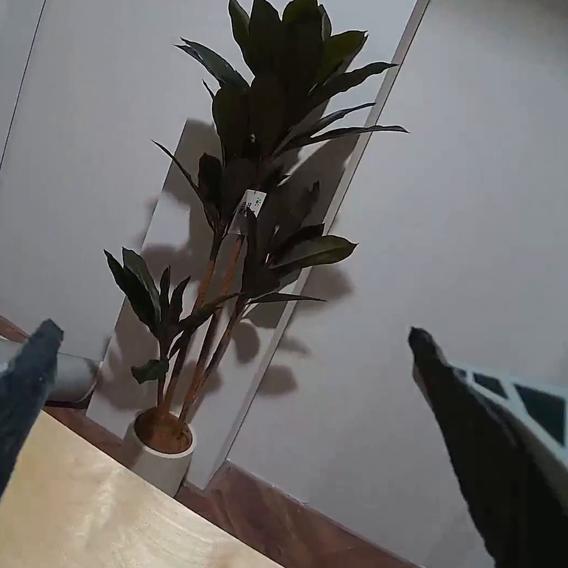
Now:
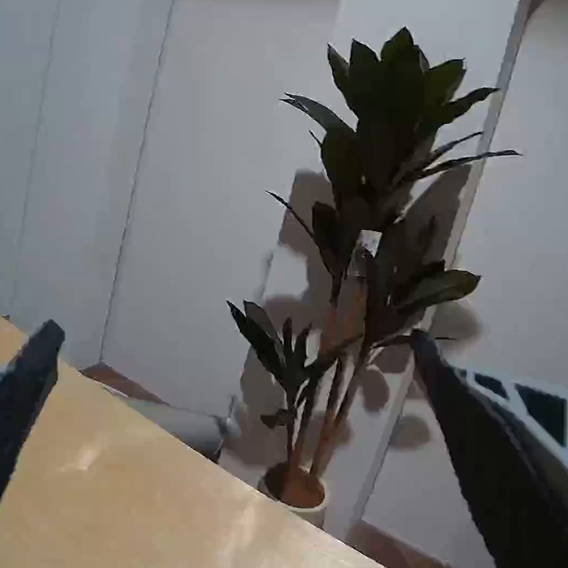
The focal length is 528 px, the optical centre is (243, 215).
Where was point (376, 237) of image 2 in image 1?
[260, 198]
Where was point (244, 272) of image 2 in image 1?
[125, 217]
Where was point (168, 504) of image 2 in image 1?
[23, 480]
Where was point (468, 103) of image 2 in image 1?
[363, 75]
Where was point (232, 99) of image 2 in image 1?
[126, 33]
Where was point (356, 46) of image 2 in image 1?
[259, 1]
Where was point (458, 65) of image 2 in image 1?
[359, 36]
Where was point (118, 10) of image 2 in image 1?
out of view
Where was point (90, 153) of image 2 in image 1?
out of view
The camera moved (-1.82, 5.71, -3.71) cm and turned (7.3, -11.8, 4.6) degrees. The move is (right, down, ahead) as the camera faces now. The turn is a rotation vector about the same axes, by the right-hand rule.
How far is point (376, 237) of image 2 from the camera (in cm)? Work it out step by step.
Same point in image 1: (260, 198)
Lens distortion: small
With the camera's turn undone = (260, 198) rotated by (-7.3, 11.8, -4.6) degrees = (373, 260)
Parallax in y = 260 - 237 = 23 px
Pixels from centre = 260 - 215 = 45 px
Depth = (focal length * move down - pixels from centre * move ahead) / parallax = (528 * 5.71 - 45 * (-3.71)) / 23 = (3014.88 - (-166.95)) / 23 = 3181.83 / 23 = 138.3 cm
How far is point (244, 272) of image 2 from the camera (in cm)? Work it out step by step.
Same point in image 1: (125, 217)
Lens distortion: small
With the camera's turn undone = (125, 217) rotated by (-7.3, 11.8, -4.6) degrees = (238, 289)
Parallax in y = 289 - 272 = 17 px
Pixels from centre = 289 - 215 = 74 px
Depth = (focal length * move down - pixels from centre * move ahead) / parallax = (528 * 5.71 - 74 * (-3.71)) / 17 = (3014.88 - (-274.54)) / 17 = 3289.42 / 17 = 193.5 cm
